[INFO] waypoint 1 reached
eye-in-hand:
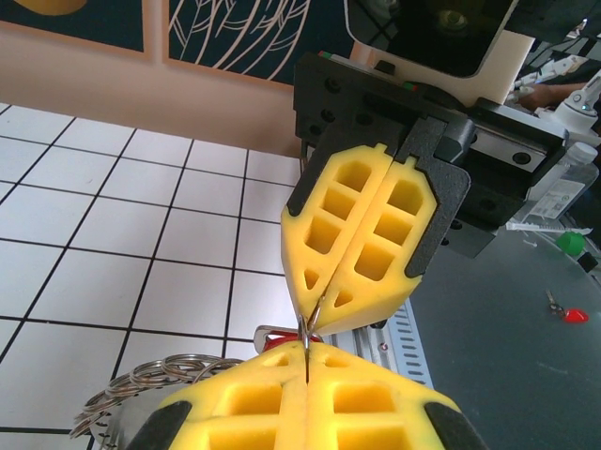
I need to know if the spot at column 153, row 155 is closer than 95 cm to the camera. Yes.
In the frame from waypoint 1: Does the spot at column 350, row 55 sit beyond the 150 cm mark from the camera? No.
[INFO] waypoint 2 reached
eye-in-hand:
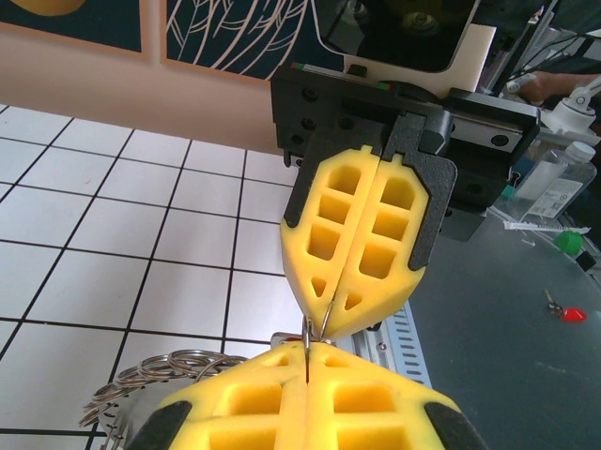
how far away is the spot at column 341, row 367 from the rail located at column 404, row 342 About 41.4 cm.
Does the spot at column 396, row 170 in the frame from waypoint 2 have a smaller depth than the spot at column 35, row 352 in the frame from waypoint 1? Yes.
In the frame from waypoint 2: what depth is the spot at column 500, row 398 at About 42.9 cm.
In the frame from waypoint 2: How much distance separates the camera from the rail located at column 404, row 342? About 45.6 cm.
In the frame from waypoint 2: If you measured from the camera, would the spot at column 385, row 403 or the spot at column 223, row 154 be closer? The spot at column 385, row 403.
